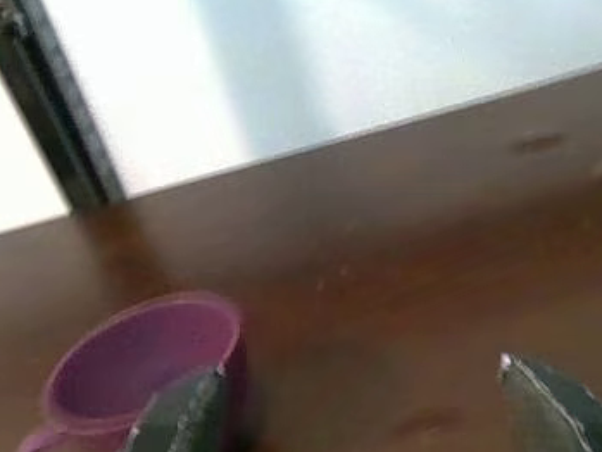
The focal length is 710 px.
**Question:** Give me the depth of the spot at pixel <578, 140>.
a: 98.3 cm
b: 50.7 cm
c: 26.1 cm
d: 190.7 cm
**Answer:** b: 50.7 cm

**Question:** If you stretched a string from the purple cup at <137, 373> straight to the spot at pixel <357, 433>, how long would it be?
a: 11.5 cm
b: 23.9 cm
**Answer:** a: 11.5 cm

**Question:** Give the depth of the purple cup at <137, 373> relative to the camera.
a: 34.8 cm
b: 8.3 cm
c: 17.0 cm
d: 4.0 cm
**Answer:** a: 34.8 cm

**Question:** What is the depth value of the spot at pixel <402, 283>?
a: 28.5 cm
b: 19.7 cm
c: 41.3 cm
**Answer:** c: 41.3 cm

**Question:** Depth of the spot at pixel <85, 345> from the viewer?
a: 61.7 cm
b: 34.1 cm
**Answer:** b: 34.1 cm

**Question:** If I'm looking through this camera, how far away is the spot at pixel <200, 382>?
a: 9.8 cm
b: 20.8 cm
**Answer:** a: 9.8 cm

